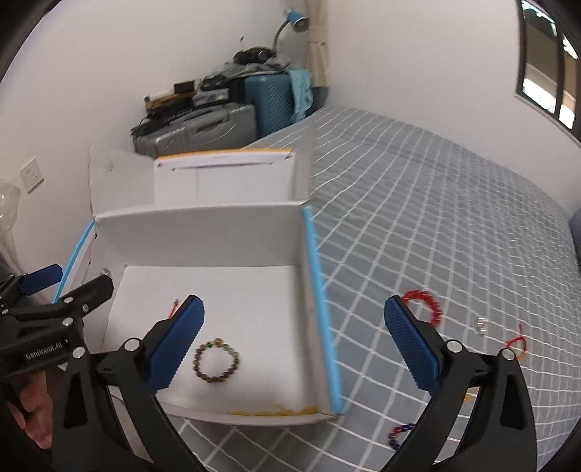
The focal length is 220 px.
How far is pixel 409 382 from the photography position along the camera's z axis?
0.699ft

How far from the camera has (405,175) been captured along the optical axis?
2.080ft

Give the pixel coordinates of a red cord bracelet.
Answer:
(517,343)

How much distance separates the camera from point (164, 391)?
195 millimetres

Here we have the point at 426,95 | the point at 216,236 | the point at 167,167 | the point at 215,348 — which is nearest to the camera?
the point at 215,348

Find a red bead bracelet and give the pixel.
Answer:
(432, 305)

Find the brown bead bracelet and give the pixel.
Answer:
(218, 379)

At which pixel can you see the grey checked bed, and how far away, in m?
(436,218), 0.481 m

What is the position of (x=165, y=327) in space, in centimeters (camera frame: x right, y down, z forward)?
(-5.3, 3.7, 7.4)

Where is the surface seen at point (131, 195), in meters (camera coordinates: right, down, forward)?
(-0.330, -0.082, 0.354)

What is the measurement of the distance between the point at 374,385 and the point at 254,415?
0.484 ft

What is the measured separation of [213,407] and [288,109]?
40.81 inches

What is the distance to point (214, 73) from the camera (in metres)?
0.717

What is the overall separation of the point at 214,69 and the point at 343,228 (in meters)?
0.891

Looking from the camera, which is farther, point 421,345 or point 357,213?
point 357,213

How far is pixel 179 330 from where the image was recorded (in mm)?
79

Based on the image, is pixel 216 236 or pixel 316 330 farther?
pixel 216 236

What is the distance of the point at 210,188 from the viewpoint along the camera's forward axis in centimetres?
46.7

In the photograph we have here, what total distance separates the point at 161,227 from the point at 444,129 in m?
1.151

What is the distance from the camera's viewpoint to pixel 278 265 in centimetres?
34.7

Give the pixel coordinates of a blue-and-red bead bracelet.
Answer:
[398, 430]

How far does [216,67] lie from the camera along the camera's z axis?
2.424 feet
